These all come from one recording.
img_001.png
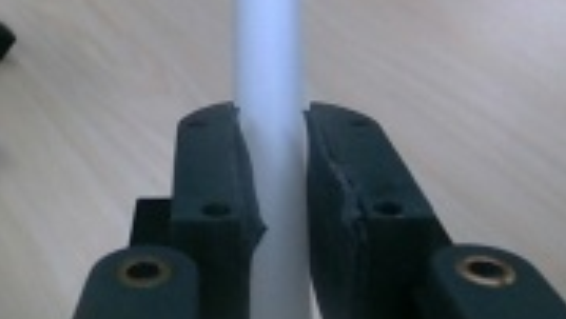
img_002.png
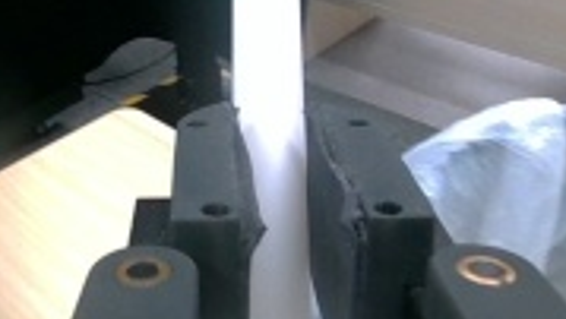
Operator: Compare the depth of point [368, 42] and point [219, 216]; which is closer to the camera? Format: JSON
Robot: {"estimate": "point [219, 216]"}
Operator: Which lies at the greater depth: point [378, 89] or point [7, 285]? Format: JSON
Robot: {"estimate": "point [378, 89]"}
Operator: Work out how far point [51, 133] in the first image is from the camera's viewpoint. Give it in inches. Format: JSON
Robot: {"estimate_in": 14.5}
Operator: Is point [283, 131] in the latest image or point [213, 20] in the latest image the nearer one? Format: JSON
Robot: {"estimate": "point [283, 131] in the latest image"}
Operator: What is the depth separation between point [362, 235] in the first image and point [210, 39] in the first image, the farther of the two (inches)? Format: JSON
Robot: {"estimate_in": 13.7}
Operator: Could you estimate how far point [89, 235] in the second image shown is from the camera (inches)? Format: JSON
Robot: {"estimate_in": 23.2}
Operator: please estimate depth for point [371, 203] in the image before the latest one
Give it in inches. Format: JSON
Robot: {"estimate_in": 3.1}
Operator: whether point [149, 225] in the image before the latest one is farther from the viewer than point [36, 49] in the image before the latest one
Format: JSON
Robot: {"estimate": false}
